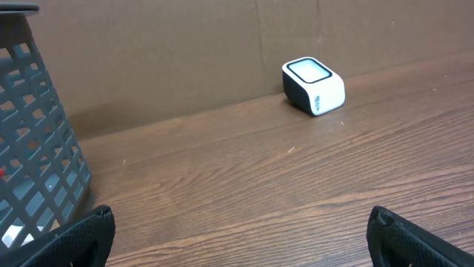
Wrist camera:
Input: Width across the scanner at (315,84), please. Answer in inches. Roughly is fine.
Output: 4 in.
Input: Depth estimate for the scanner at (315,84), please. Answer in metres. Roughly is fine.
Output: 0.48 m.
